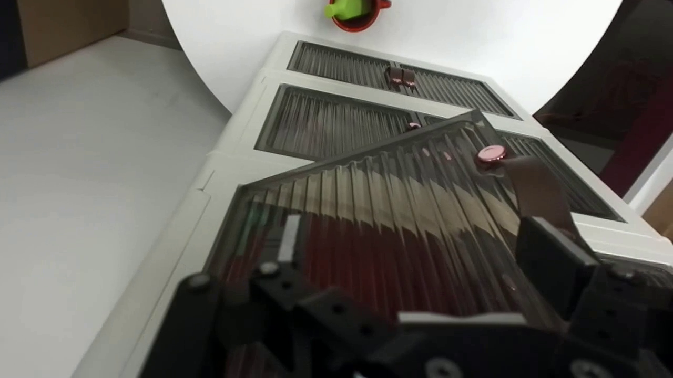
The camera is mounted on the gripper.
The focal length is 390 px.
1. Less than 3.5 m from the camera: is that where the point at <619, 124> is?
Yes
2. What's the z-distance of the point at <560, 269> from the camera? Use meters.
About 0.13 m
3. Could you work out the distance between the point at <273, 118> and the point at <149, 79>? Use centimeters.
About 98 cm
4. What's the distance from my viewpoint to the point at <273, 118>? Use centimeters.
About 45 cm
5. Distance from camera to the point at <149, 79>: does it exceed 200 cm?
No
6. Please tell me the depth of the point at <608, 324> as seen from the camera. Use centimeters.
About 9 cm
